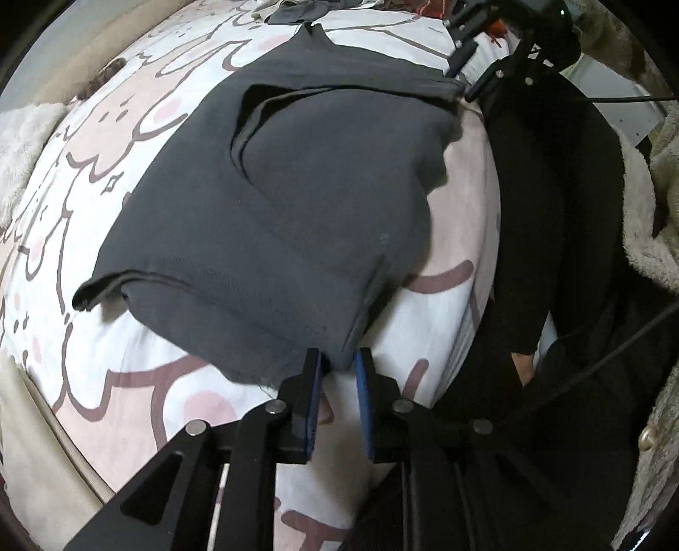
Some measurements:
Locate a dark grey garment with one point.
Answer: 296,203
